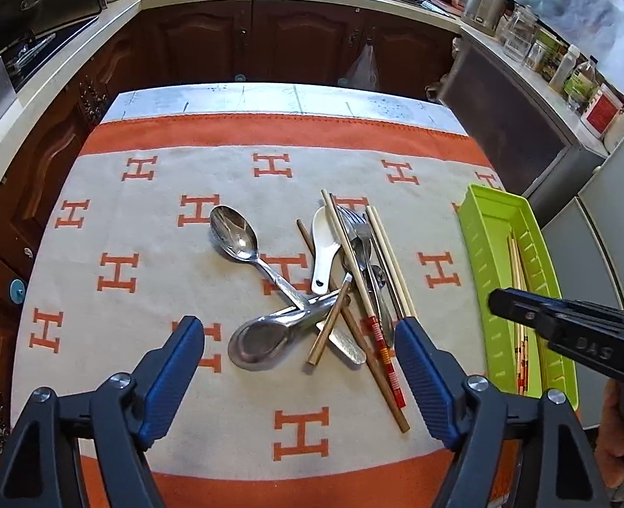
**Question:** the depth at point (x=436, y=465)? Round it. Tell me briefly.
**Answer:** Point (x=436, y=465) has a depth from the camera of 21 centimetres.

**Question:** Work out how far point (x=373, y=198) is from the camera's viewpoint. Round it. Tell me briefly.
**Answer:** In this image, the depth of point (x=373, y=198) is roughly 36 centimetres.

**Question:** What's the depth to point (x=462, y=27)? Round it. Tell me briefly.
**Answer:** Looking through the camera, point (x=462, y=27) is about 73 centimetres away.

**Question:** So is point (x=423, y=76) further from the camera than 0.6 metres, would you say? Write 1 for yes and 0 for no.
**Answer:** 1

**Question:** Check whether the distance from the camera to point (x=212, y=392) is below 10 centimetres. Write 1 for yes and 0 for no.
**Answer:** 0

